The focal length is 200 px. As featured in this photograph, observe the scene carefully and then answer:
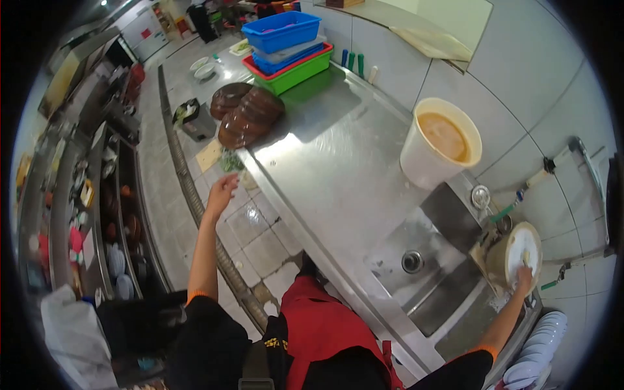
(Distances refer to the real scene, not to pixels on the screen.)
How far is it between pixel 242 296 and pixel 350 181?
1297 millimetres

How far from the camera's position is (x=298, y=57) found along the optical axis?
713 millimetres

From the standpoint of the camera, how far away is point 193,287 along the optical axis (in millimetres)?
352

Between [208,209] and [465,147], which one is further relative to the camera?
[465,147]

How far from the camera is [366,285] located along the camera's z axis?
58.0cm

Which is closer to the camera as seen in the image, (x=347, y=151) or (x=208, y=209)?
(x=208, y=209)

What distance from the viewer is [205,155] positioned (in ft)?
5.928

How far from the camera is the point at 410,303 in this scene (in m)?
0.777

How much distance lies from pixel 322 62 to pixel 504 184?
945 mm

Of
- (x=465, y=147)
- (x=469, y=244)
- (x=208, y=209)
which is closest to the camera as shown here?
(x=208, y=209)

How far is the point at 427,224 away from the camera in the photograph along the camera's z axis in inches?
36.12

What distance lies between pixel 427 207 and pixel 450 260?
0.307m

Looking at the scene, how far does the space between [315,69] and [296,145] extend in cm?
42.8

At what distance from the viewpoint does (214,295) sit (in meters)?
0.381

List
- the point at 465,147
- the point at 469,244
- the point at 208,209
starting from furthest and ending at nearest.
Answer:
the point at 469,244 > the point at 465,147 > the point at 208,209

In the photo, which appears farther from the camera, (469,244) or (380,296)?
(469,244)

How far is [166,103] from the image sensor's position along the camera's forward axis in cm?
217.0

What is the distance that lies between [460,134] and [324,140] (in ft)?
1.676

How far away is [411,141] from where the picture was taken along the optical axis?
22.67 inches

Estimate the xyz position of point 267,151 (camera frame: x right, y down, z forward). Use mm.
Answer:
(-198, -205, 771)

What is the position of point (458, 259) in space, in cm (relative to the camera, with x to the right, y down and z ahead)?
(70.9, 28.0, 78.4)

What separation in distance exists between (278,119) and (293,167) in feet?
0.804

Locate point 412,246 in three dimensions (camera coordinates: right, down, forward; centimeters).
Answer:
(47.9, 22.0, 90.9)
